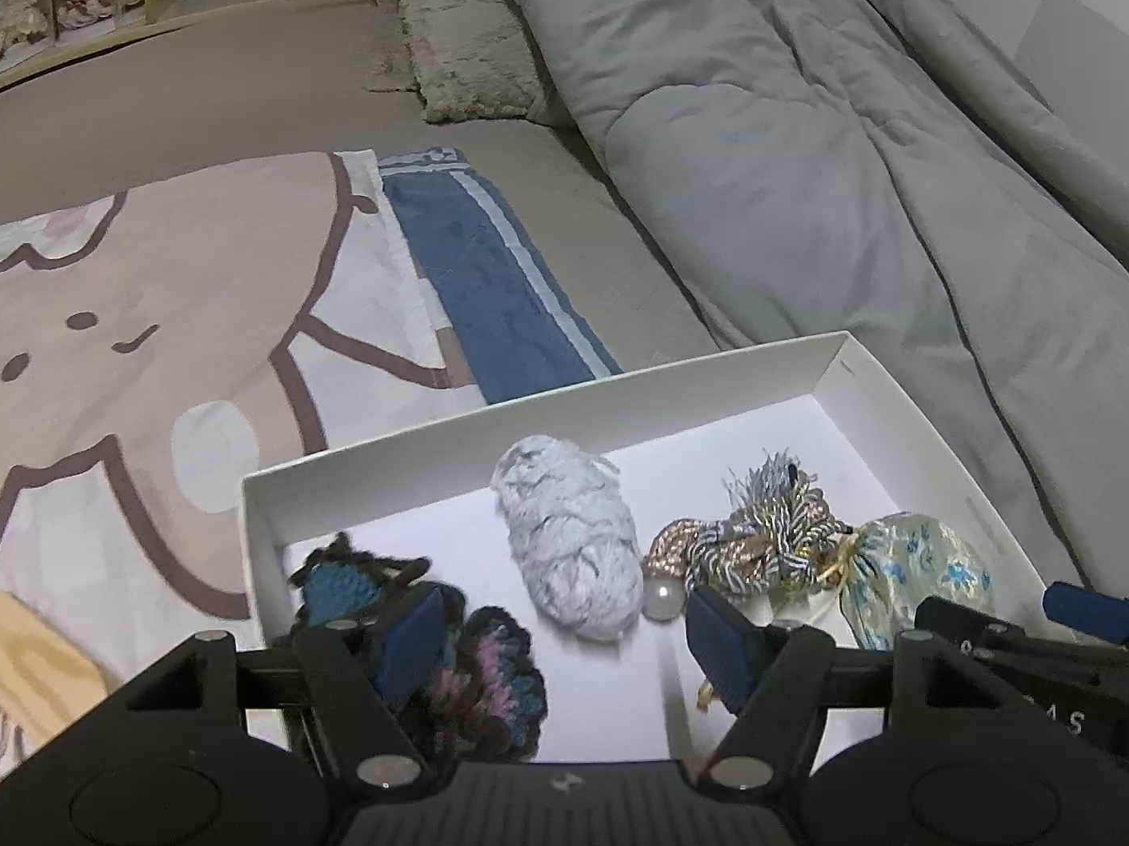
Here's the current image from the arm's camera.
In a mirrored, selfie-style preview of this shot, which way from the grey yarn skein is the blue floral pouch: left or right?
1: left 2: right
1: left
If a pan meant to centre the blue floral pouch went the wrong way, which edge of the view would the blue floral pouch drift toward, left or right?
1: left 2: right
2: right
